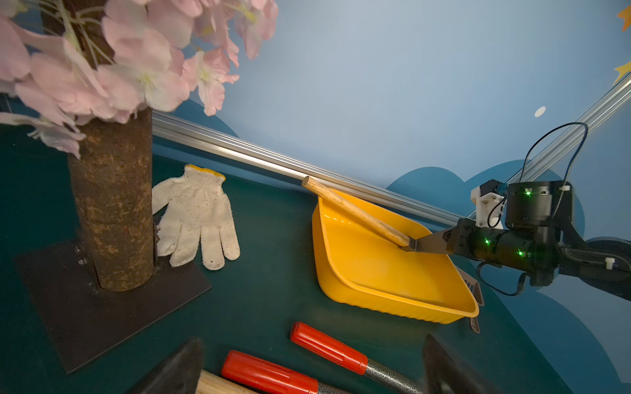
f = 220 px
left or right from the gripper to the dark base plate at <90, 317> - Left.
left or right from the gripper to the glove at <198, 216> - Left.
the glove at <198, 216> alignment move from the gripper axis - 183mm left; 77mm down.
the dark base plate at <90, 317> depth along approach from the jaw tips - 93mm.
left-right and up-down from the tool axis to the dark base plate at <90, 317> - 225mm left; 101mm down.
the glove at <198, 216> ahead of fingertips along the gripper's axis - 254mm.
